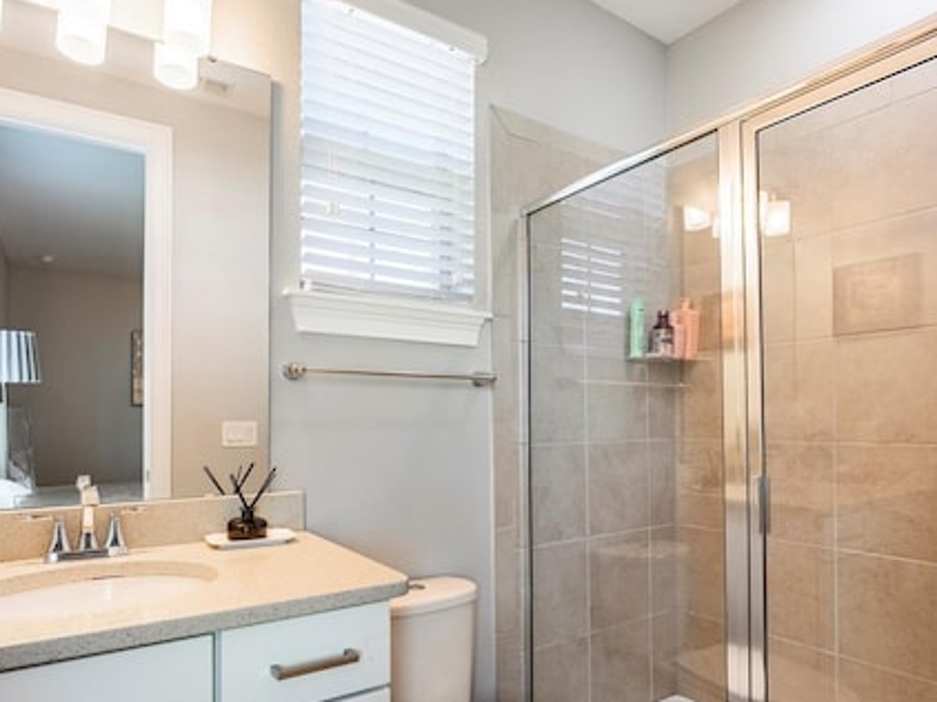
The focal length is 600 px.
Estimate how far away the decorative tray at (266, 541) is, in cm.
136.6
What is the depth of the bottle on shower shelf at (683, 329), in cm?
201.5
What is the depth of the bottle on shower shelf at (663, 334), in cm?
205.3
